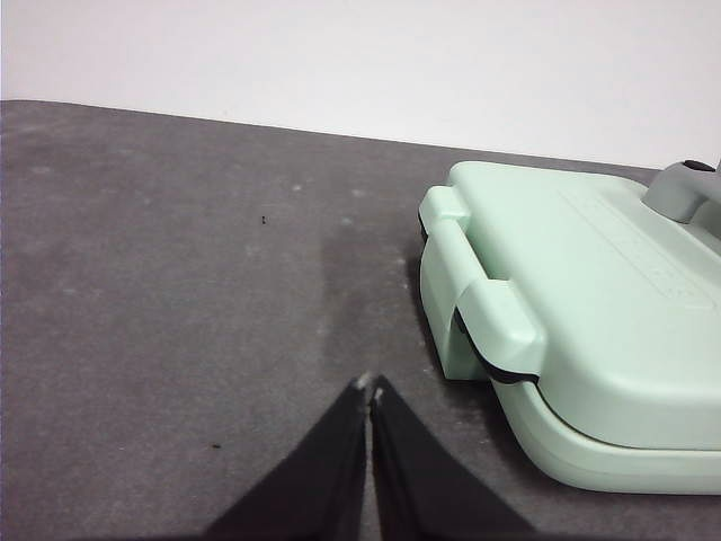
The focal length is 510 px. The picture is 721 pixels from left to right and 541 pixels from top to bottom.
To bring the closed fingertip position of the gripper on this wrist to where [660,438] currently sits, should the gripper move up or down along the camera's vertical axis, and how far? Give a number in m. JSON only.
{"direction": "down", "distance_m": 0.039}

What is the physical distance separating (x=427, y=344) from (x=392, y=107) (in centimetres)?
45.1

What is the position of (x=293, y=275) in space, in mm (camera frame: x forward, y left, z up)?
(388, 57, -3)

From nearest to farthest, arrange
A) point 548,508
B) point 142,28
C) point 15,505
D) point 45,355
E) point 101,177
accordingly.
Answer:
point 15,505
point 548,508
point 45,355
point 101,177
point 142,28

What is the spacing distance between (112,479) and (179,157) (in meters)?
0.40

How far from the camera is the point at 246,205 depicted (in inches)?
18.75

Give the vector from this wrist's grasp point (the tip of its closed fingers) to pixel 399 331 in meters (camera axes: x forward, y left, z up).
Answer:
(0.224, -0.020, -0.012)

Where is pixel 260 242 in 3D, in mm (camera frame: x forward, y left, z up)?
(422, 89, 23)

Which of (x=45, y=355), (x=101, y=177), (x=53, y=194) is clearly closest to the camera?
(x=45, y=355)

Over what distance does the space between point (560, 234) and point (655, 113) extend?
0.57 m

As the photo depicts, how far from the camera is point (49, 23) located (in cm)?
59.5

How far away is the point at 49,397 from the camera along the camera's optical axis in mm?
261

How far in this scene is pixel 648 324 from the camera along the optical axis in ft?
0.77

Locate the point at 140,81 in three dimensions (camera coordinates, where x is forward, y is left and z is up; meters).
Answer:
(0.641, 0.285, 0.236)

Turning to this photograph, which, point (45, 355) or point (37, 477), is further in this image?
point (45, 355)

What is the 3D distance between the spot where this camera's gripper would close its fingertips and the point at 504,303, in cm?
14.1

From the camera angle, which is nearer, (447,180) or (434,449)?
(434,449)

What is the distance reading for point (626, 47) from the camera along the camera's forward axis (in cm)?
69.0

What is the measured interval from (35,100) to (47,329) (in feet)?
1.59

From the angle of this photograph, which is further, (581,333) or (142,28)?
(142,28)

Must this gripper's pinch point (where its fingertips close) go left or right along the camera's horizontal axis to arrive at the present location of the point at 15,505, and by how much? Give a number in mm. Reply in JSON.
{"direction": "left", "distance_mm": 148}

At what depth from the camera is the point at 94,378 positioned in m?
0.28

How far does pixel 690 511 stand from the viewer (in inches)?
10.04

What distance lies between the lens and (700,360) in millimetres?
216

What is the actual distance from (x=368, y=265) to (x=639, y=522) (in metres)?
0.25

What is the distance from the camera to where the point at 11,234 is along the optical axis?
37.9cm

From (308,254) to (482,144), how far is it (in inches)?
16.69
